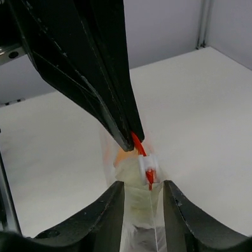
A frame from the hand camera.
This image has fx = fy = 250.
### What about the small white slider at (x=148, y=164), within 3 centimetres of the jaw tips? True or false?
true

